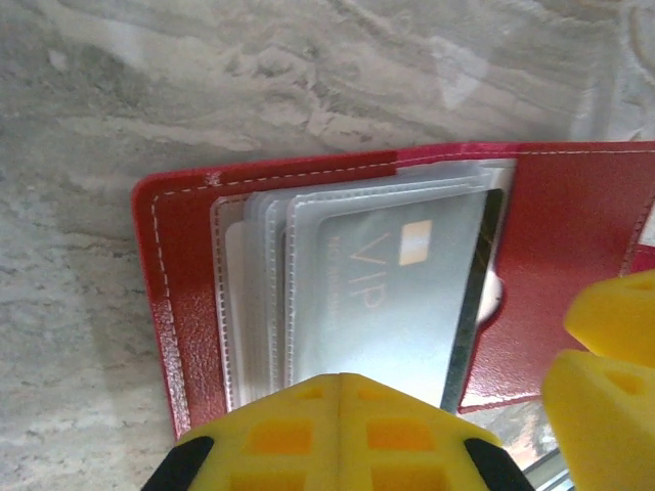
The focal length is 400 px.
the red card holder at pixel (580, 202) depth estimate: 13 cm
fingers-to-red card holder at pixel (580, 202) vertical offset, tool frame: up by 3 cm
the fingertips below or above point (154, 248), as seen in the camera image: below
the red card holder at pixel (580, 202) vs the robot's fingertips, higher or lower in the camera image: higher
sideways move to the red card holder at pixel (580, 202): right by 8 cm
